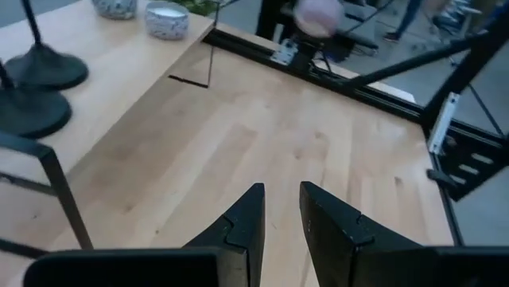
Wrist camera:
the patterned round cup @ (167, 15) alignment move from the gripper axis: 13 centimetres left, 10 centimetres up
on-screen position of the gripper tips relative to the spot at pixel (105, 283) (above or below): above
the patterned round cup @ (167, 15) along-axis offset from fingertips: 30 centimetres
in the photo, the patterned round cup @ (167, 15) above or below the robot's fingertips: above
